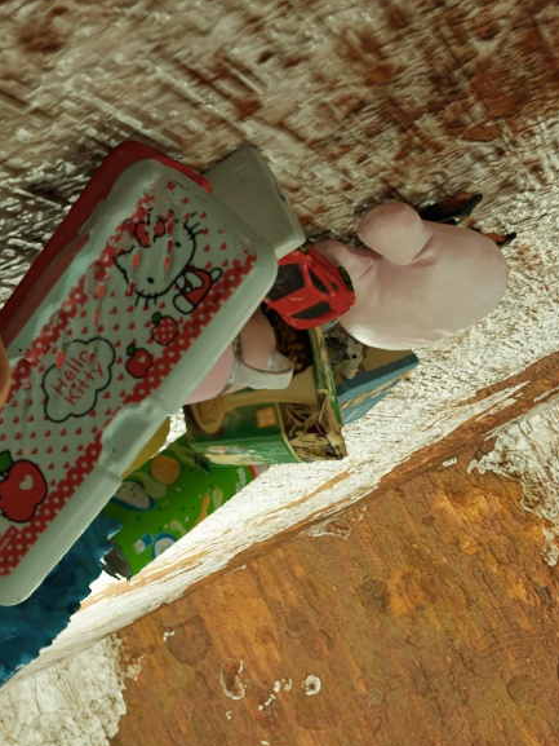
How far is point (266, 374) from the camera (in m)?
0.918
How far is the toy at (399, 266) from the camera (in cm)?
80.1
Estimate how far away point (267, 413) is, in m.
0.795
